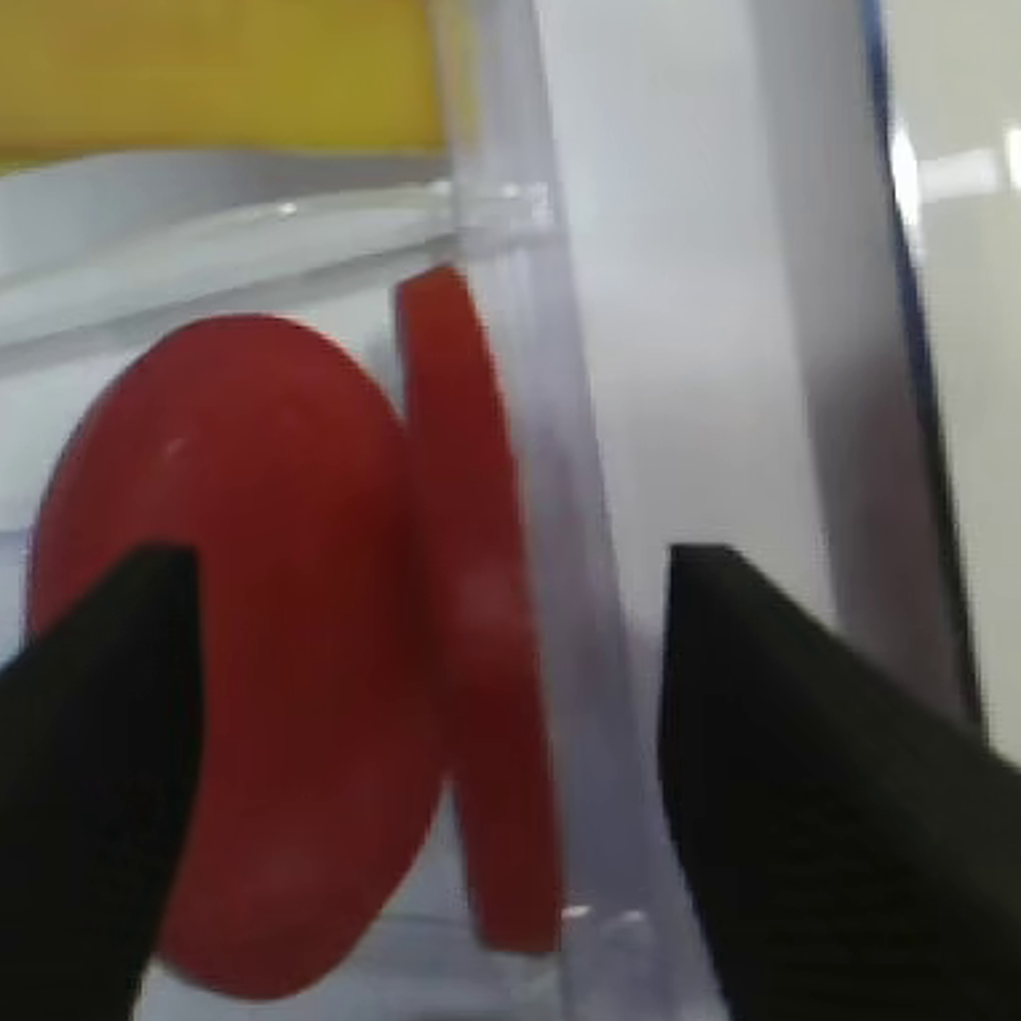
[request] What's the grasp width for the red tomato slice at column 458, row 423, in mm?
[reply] 10 mm
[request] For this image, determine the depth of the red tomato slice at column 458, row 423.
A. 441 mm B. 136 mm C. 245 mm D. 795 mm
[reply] B.
